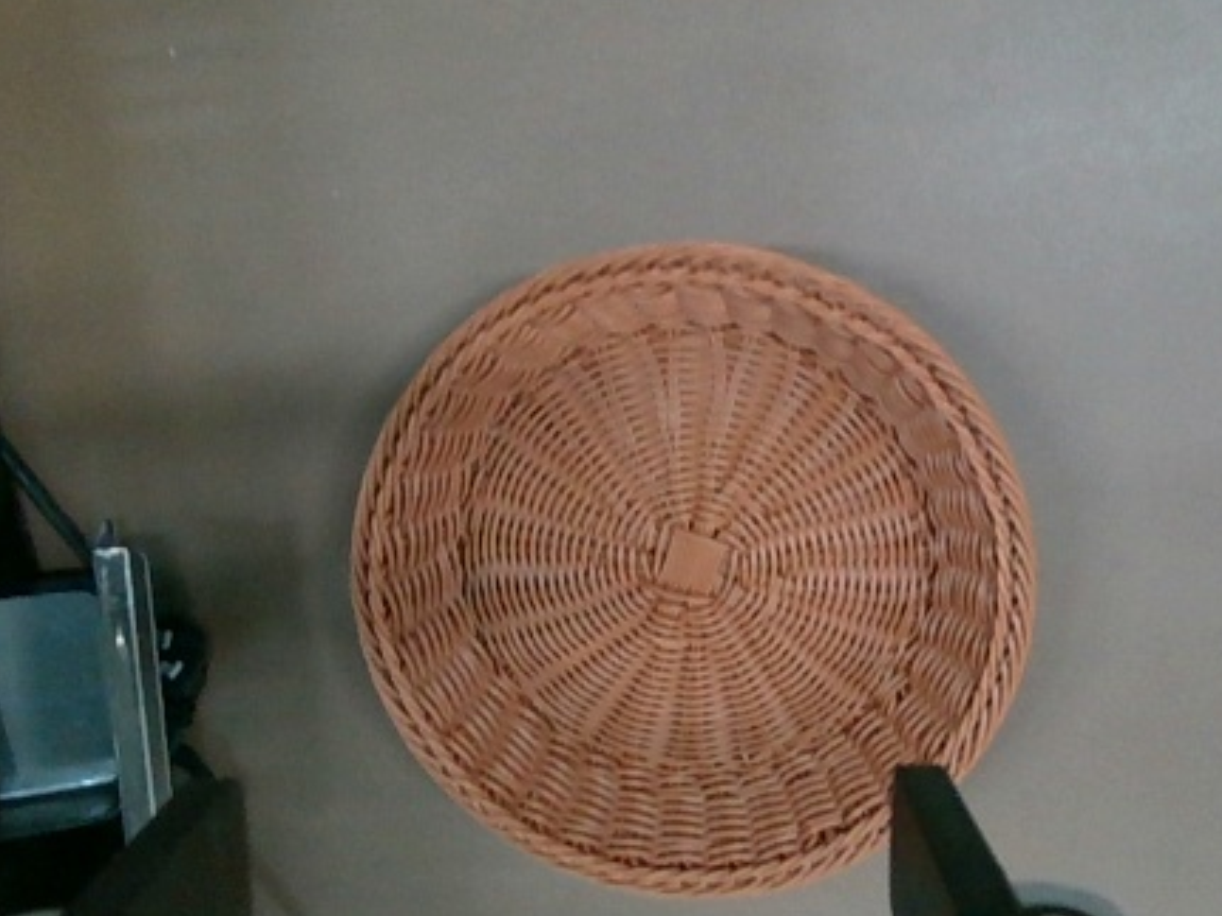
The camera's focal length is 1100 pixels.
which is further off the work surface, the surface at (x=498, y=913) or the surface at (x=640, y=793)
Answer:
the surface at (x=640, y=793)
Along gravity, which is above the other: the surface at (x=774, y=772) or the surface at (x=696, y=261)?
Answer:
the surface at (x=696, y=261)
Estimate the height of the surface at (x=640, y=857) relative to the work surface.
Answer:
approximately 0.044 meters
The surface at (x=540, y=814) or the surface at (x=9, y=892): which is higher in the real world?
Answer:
the surface at (x=9, y=892)
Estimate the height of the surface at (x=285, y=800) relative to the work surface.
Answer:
approximately 0.000 meters
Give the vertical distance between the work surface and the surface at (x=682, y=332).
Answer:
approximately 0.015 meters
